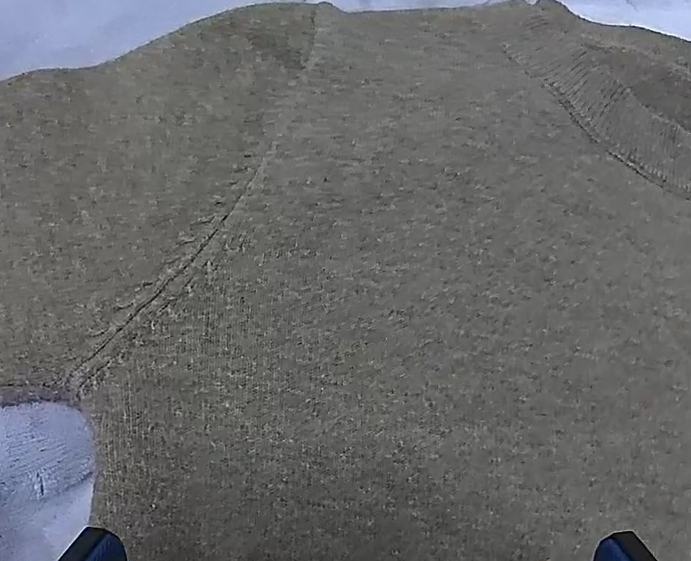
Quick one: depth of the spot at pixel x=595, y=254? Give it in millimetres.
195 mm
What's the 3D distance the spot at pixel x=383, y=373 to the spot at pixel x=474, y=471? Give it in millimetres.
43 mm
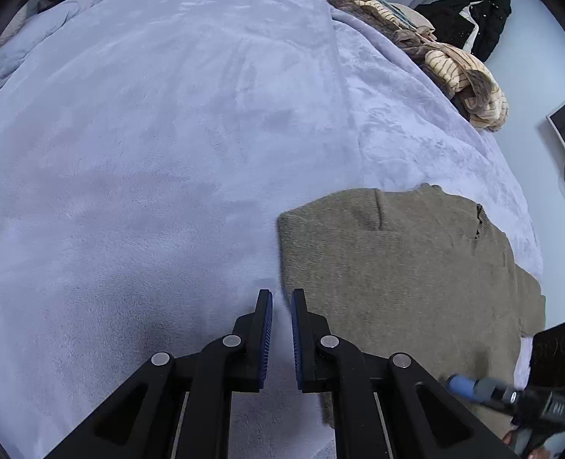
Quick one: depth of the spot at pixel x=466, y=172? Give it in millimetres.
281 mm
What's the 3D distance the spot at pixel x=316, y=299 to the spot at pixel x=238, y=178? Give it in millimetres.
101 mm
